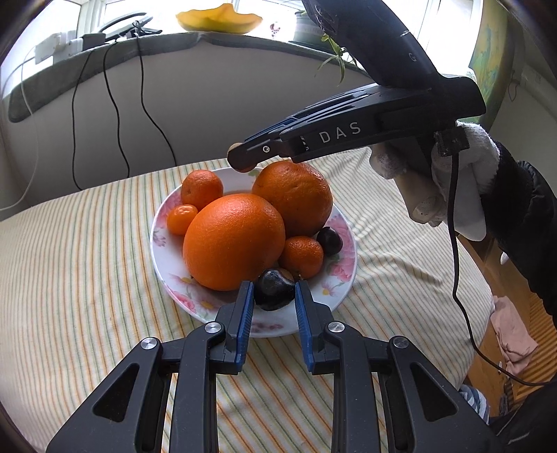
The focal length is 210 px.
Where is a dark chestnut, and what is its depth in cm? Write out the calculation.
Position in the image: (275, 288)
Opposite edges: (274, 268), (275, 310)
Apparent span = √((275 − 274)² + (310 − 268)²) = 42 px
Actual span ≈ 2.5 cm
Distance = focal length × actual span / apparent span = 210 × 2.5 / 42 = 12.5 cm
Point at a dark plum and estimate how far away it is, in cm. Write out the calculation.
Position in the image: (329, 240)
Opposite edges: (322, 228), (337, 253)
Apparent span = √((337 − 322)² + (253 − 228)²) = 29 px
Actual span ≈ 2.6 cm
Distance = focal length × actual span / apparent span = 210 × 2.6 / 29 = 18.8 cm
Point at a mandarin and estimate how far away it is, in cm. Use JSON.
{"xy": [202, 186], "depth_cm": 17.1}
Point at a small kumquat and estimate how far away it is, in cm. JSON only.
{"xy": [181, 218], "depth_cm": 16.0}
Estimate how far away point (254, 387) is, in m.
0.121
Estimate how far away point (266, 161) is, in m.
0.310
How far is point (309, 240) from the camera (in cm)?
17.3
